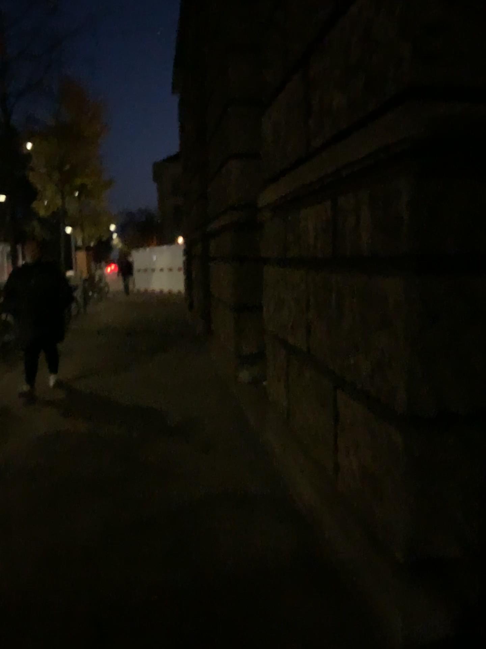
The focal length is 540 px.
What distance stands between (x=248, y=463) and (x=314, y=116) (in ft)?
7.03

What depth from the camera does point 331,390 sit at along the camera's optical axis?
245 cm

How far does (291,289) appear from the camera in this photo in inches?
125

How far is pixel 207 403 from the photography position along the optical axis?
4926 mm

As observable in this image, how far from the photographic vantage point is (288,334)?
3.24 meters

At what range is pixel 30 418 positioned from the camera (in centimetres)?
473

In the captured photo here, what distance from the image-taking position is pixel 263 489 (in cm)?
313

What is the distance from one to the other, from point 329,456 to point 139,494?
1.21 m

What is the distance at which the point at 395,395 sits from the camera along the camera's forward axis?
5.81 ft

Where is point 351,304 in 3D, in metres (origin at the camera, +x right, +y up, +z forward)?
(0.44, 0.05, 2.19)

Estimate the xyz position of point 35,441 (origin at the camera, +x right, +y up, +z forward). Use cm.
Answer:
(-157, -94, 412)

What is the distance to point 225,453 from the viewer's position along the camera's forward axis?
370 cm

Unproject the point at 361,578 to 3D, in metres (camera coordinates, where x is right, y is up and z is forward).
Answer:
(0.46, -1.00, 2.08)

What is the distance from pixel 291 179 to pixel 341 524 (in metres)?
1.65

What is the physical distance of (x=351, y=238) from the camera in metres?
2.18
